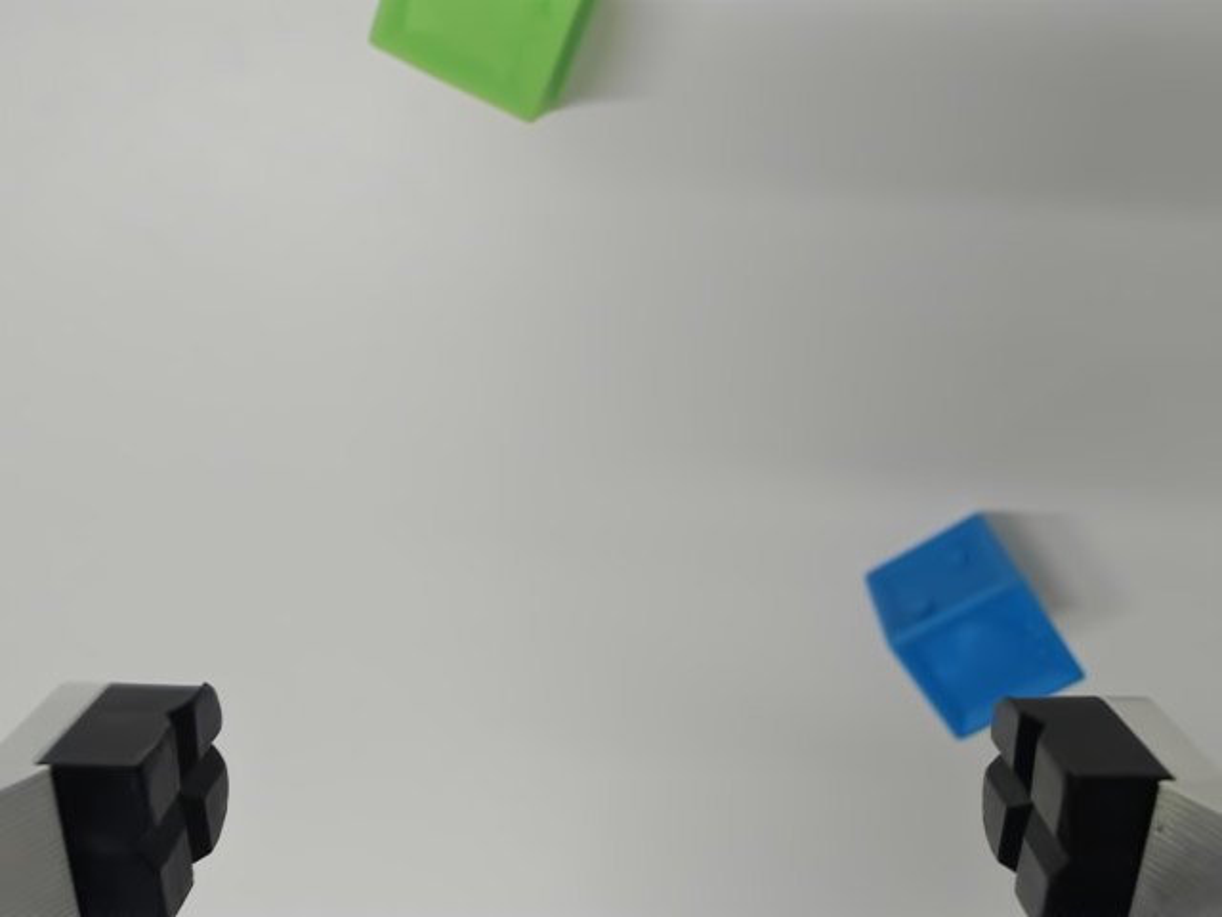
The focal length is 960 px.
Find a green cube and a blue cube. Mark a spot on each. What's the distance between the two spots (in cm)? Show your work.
Green cube: pixel (487, 48), depth ≈ 29.1 cm
Blue cube: pixel (970, 621), depth ≈ 36.3 cm
Difference in the image plane ≈ 25.0 cm
Depth difference = 36.3 - 29.1 = 7.2 cm
Straight-line distance = √(difference in the image plane² + depth difference²) = √(25.0² + 7.2²) = 26.0 cm
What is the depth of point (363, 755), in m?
0.460
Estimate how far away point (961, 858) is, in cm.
47.0
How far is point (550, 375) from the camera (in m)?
0.383
